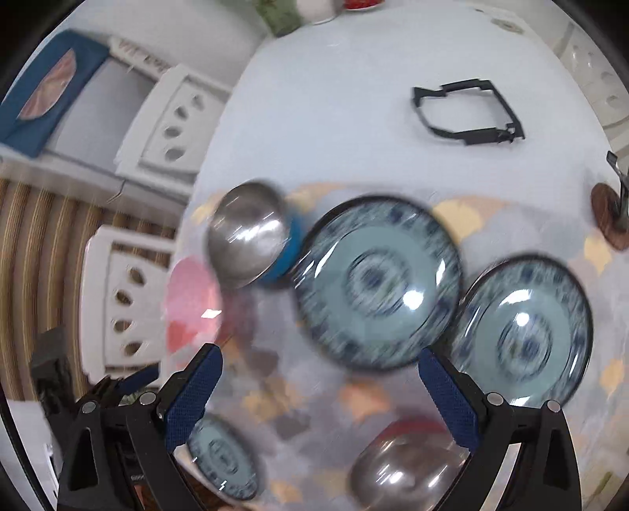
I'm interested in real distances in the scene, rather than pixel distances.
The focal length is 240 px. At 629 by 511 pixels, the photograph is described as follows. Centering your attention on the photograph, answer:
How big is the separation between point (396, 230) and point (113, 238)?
1.788 feet

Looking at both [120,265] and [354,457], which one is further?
[120,265]

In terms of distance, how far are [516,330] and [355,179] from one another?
237mm

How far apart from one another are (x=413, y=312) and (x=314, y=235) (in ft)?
0.448

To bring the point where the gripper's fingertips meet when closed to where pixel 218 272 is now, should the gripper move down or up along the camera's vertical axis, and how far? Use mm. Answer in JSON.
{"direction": "up", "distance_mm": 41}

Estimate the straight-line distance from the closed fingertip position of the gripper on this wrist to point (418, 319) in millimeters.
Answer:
130

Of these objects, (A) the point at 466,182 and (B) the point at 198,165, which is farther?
(B) the point at 198,165

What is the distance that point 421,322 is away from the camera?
21.4cm

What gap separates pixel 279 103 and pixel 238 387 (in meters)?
0.476

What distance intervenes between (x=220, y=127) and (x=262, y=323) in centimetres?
43.6

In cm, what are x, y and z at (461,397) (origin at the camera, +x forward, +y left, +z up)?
(6.8, -5.2, -4.4)

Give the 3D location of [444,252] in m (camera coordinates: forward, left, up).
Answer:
(0.206, -0.121, 0.022)

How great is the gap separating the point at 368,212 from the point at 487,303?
0.501 feet

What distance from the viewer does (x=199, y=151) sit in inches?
19.94

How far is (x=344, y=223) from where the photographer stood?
259 millimetres

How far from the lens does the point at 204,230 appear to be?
1.201 ft

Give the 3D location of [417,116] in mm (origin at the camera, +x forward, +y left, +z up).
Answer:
(247, -132, 208)

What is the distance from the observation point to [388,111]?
0.872 ft

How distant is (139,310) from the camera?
44.4cm

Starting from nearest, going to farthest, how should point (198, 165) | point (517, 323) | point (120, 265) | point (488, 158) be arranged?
1. point (517, 323)
2. point (488, 158)
3. point (120, 265)
4. point (198, 165)

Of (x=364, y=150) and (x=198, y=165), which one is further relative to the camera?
(x=198, y=165)

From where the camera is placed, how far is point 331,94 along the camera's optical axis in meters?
0.311

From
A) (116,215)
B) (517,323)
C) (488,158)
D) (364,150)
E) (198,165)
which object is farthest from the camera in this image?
(116,215)

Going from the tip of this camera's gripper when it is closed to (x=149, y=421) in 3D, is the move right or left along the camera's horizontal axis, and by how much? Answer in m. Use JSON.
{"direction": "left", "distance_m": 0.051}

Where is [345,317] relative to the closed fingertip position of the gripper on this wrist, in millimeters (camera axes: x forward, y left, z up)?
(118, -29, -7)

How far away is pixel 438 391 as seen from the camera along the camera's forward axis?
8.4 cm

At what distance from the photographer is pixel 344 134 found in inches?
11.26
